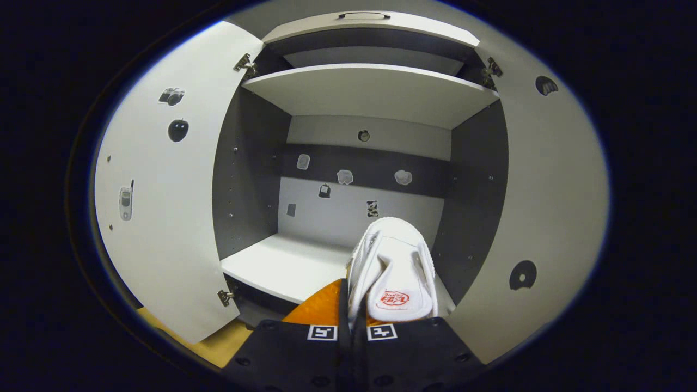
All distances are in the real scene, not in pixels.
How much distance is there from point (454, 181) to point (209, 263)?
1.965ft

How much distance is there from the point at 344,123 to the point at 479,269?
1.653 feet

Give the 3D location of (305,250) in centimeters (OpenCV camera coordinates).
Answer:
(-11.9, 15.3, 43.7)

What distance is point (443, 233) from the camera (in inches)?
15.64

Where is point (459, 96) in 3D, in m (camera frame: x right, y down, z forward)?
(0.210, -0.226, 0.220)

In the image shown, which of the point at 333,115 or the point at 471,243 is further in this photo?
the point at 333,115

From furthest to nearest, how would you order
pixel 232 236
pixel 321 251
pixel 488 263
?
1. pixel 321 251
2. pixel 232 236
3. pixel 488 263

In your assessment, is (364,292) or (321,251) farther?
(321,251)

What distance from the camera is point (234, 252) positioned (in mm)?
328

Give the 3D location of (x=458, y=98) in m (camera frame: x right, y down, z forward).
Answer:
(0.213, -0.227, 0.228)

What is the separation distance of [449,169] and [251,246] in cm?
58.7

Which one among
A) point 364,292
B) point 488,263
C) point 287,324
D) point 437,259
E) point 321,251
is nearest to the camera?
point 287,324

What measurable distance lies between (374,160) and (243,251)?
437 mm

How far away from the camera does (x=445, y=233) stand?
387mm

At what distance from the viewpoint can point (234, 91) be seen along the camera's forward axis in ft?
0.726

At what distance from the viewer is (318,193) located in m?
0.493

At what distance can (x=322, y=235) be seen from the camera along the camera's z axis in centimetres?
51.0

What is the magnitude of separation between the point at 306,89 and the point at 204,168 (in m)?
0.277

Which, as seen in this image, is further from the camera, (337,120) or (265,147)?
(337,120)

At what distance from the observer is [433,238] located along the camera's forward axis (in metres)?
0.452

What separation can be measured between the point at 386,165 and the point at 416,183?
0.324 feet

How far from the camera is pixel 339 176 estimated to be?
1.561 feet

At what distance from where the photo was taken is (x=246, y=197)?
0.364 meters
